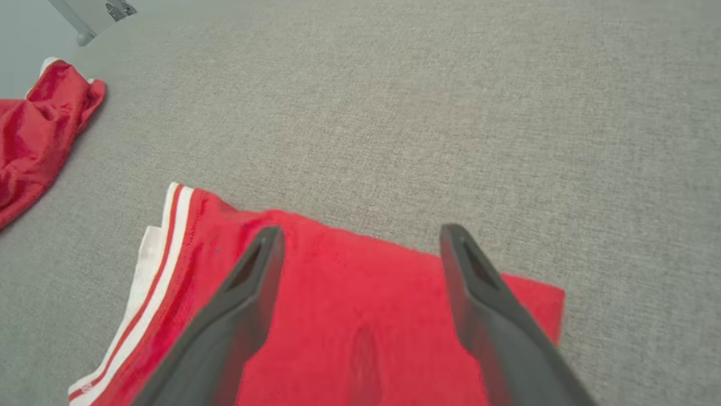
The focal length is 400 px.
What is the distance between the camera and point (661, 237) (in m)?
0.15

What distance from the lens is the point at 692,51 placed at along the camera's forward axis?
186 millimetres

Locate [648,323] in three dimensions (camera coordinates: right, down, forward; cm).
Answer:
(10.2, 4.3, 14.1)

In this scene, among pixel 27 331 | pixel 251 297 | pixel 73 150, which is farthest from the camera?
pixel 73 150

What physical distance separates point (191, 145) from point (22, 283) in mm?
155

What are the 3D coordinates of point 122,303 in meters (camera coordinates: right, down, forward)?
(-0.137, 0.058, 0.222)

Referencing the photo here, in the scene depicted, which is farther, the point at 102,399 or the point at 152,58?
the point at 152,58

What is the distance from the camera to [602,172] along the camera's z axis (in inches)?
6.74

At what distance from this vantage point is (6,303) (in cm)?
26.4

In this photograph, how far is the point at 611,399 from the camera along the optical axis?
0.441ft

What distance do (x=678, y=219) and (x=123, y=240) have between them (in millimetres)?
291

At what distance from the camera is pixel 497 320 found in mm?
76

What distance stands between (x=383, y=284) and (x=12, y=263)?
29.5 cm

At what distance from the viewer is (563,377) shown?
65 millimetres

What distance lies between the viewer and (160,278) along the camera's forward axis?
202 mm

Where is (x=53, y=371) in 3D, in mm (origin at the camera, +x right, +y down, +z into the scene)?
(-181, 99, 222)

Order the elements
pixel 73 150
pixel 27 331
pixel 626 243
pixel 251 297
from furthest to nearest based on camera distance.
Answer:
pixel 73 150
pixel 27 331
pixel 626 243
pixel 251 297

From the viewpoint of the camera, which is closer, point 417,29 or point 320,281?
point 320,281

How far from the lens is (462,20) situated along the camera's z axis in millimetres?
247

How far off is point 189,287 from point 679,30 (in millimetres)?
276

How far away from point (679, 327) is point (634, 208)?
0.154ft

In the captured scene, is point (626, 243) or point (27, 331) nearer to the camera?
point (626, 243)

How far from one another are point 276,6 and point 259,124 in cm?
13.6
